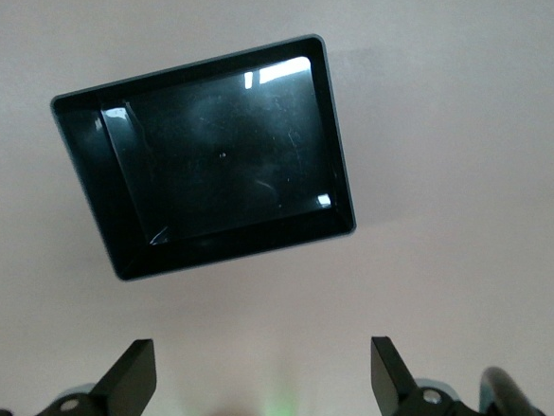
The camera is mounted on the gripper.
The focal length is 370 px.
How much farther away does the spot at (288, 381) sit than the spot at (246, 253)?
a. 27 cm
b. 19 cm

b

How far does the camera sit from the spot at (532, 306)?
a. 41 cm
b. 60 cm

b

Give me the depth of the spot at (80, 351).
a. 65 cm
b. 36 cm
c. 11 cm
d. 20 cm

a

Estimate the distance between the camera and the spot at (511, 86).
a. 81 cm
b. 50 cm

b

